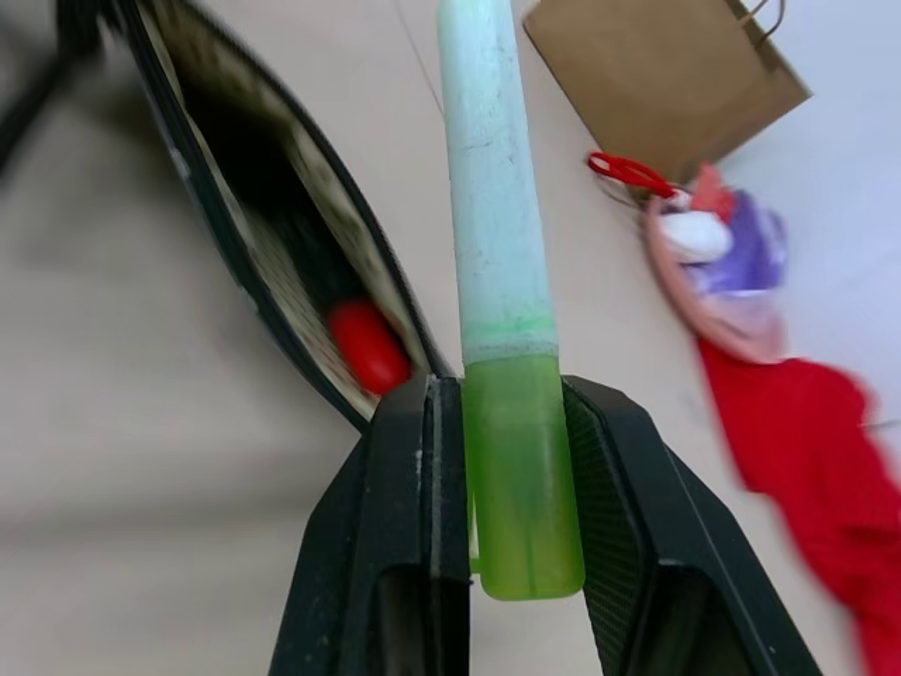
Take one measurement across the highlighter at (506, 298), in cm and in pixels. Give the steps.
Real span ≈ 1.5 cm
Edges: (459, 304), (549, 293)
Apparent span = √((549 − 459)² + (304 − 293)²) = 91 px
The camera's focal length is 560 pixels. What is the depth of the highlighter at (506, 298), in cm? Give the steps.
Depth = focal length × real span / apparent span = 560 × 1.5 / 91 = 9.2 cm
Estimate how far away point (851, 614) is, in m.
0.416
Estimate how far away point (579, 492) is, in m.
0.080
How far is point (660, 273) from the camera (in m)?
0.486
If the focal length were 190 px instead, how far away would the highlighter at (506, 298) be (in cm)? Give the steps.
Depth = focal length × real span / apparent span = 190 × 1.5 / 91 = 3.1 cm
